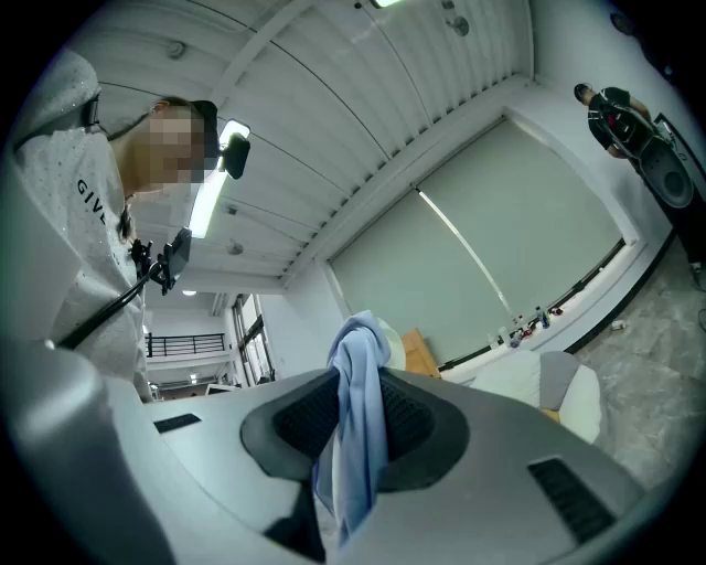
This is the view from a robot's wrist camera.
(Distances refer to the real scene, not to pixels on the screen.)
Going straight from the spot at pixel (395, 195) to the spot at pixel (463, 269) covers 1.40 meters.
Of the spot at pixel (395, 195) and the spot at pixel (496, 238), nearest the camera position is the spot at pixel (496, 238).
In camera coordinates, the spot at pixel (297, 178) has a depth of 1.72 meters.
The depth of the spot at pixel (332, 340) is 2.50 meters.
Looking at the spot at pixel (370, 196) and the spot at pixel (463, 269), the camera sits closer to the spot at pixel (463, 269).
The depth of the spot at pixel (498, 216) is 1.45 meters.
